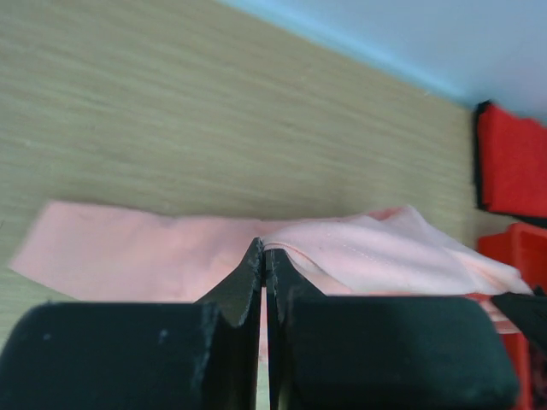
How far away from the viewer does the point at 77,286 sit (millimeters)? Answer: The estimated depth of the point at 77,286 from the camera is 352 mm.
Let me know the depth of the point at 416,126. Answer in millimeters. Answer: Looking through the camera, the point at 416,126 is about 613 mm away.
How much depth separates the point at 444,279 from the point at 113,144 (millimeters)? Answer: Seen from the camera, the point at 113,144 lies further off than the point at 444,279 by about 121 mm.
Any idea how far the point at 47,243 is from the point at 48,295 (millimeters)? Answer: distance from the point at 47,243 to the point at 48,295 is roughly 54 mm
